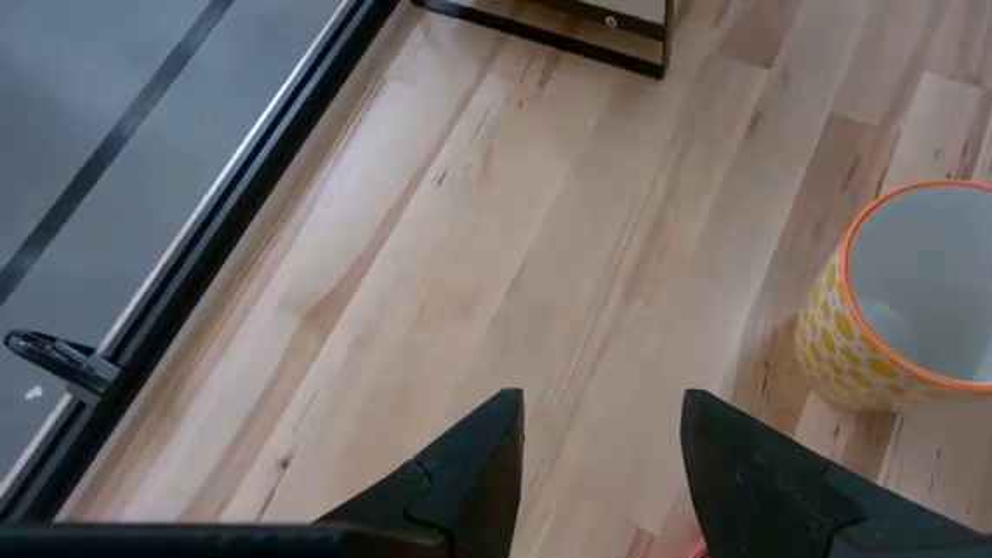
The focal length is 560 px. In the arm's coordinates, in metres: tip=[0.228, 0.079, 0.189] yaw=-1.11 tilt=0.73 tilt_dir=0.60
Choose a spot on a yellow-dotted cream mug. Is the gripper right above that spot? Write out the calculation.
Yellow-dotted cream mug: at (954, 308)
Going straight down, the gripper lands at: (629, 492)
Offset right in the picture ≈ 0.157 m
Offset up in the picture ≈ 0.078 m
Picture right, in the arm's axes = (cos(yaw), sin(yaw)) = (cos(-1.11), sin(-1.11)) = (0.445, -0.896)
Picture up, in the arm's axes = (-sin(yaw), cos(yaw)) = (0.896, 0.445)
Move = offset right × picture right + offset up × picture up = 0.157 × (0.445, -0.896) + 0.078 × (0.896, 0.445) = (0.140, -0.106) m
New position = tip + move = (0.228, 0.079) + (0.140, -0.106) = (0.368, -0.027) m
Length of the move = √(0.140² + (-0.106)²) = 0.176 m
Lined up (within 0.02 m)? 0.176 ≥ 0.02, so no
